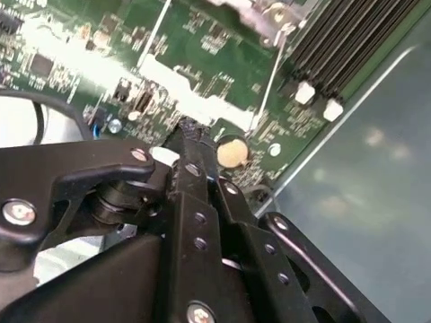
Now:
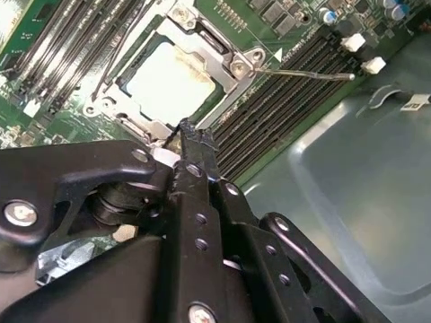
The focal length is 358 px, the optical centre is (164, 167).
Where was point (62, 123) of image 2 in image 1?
[143, 9]
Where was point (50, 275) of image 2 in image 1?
hidden
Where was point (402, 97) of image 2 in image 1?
out of view
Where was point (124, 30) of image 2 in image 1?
out of view
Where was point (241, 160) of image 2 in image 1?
[383, 19]
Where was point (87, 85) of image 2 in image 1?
out of view
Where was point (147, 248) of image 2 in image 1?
on the gripper
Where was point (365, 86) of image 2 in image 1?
out of view
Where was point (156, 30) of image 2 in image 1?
out of view
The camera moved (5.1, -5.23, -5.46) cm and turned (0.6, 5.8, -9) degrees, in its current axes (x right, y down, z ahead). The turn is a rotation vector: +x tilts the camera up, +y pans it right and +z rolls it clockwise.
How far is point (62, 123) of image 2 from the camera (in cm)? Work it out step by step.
Match in image 1: (143, 9)
Lens distortion: small
With the camera's turn undone = (143, 9) rotated by (-0.6, -5.8, 9) degrees = (132, 8)
Parallax in y = 8 - 123 = -115 px
Pixels from centre = 8 - 167 = -159 px
Depth = (focal length * move down - pixels from centre * move ahead) / parallax = (358 * (-5.23) - (-159) * (-5.46)) / (-115) = (-1872.34 - 868.14) / (-115) = -2740.48 / (-115) = 23.8 cm
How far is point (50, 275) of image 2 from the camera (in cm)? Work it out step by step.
Match in image 1: hidden, so can't triangulate
Depth by eye: about 31.9 cm
